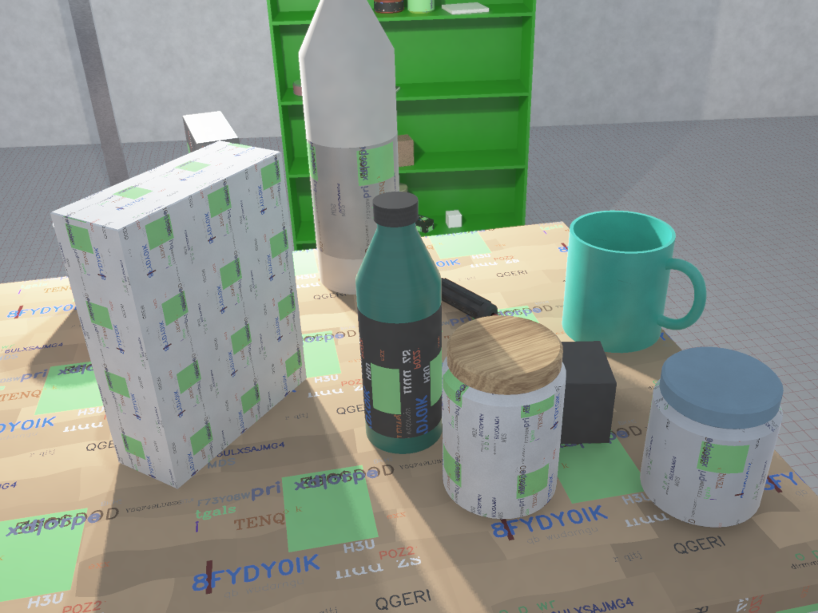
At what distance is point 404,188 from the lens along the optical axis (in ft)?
8.103

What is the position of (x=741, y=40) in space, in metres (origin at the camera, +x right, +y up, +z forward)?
(1.682, 1.347, 3.990)

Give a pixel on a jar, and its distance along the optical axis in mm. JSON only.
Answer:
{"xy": [711, 436], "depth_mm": 478}

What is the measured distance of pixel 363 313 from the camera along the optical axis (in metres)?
0.544

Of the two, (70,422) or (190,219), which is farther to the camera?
(70,422)

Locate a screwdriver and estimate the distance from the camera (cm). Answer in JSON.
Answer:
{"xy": [466, 300], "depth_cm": 75.3}

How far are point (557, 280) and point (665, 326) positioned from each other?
5.96 inches

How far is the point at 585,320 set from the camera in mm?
698

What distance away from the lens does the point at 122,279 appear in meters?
0.482

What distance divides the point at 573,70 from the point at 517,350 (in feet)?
12.552

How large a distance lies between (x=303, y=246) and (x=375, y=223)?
1.914 m

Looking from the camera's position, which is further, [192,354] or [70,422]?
[70,422]

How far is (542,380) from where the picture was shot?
0.477 metres

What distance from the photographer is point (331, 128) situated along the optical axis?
72.1 cm

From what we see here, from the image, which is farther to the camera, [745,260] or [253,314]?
[745,260]

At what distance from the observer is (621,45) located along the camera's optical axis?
3978mm

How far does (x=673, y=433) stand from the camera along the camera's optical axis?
0.494 m

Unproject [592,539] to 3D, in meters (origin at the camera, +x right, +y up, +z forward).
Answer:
(0.119, -0.151, 0.513)

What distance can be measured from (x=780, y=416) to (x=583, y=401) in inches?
5.23
